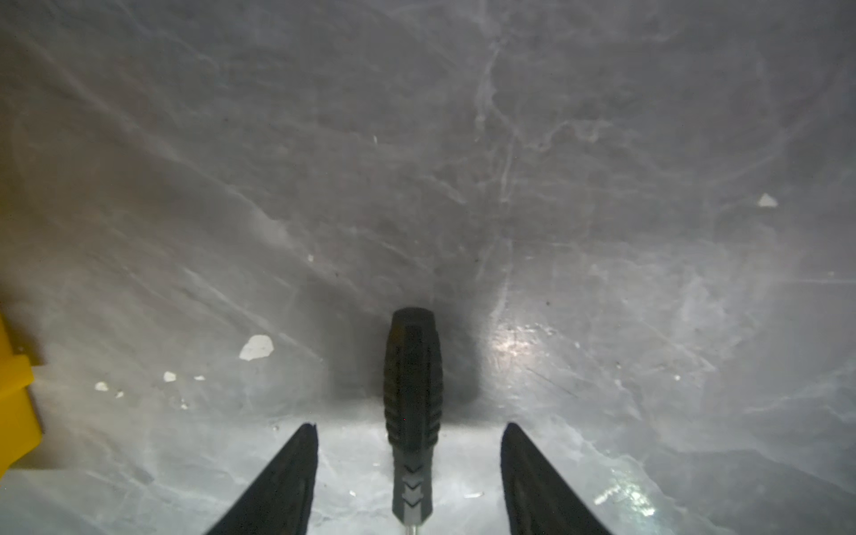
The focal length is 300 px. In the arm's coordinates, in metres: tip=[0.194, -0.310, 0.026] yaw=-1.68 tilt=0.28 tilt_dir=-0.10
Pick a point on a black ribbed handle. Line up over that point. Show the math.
Black ribbed handle: at (414, 363)
Spot straight below the gripper: (413, 441)
Error right in the image ≈ 0.001 m
Error up in the image ≈ 0.025 m
Image right, in the arm's axes = (cos(yaw), sin(yaw)) = (cos(-1.68), sin(-1.68)) = (-0.109, -0.994)
Image up, in the arm's axes = (-sin(yaw), cos(yaw)) = (0.994, -0.109)
Move = error right × image right + error up × image up = 0.001 × (-0.109, -0.994) + 0.025 × (0.994, -0.109) = (0.025, -0.004) m
Goal = tip + move = (0.194, -0.310) + (0.025, -0.004) = (0.219, -0.314) m
Length of the move = √(0.025² + (-0.004)²) = 0.025 m
Already lined up (within 0.02 m)? 0.025 ≥ 0.02, so no
